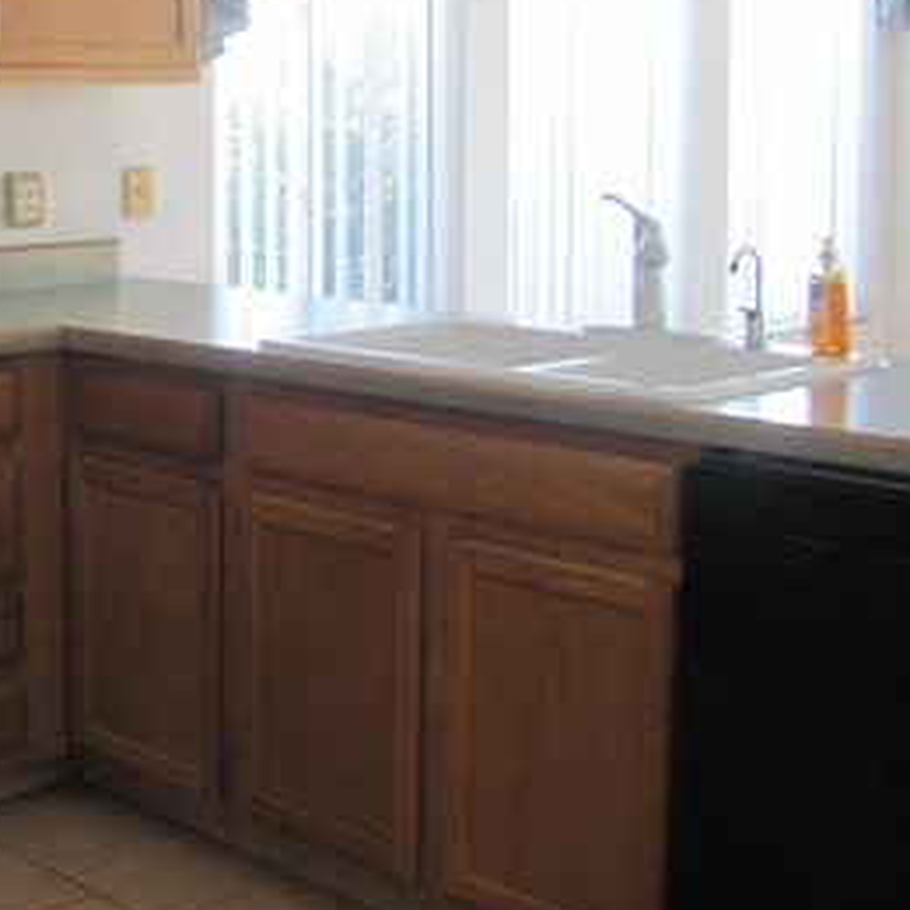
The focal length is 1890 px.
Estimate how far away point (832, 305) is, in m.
3.066
